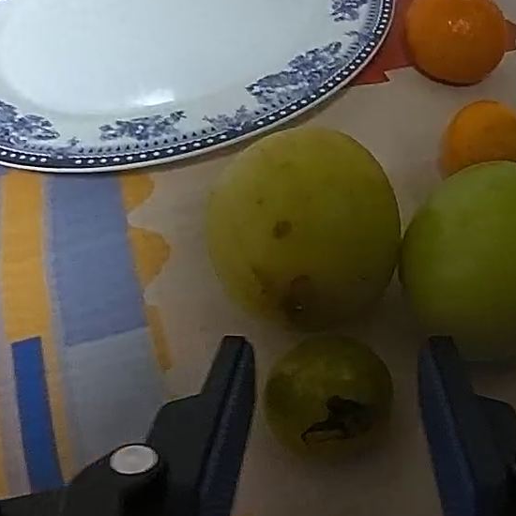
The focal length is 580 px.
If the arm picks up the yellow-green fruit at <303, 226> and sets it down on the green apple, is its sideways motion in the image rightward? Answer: yes
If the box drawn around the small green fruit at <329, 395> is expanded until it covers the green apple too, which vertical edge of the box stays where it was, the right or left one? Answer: left
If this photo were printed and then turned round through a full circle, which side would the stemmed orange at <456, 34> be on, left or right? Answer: right
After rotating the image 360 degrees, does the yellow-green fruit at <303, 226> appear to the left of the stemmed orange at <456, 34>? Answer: yes
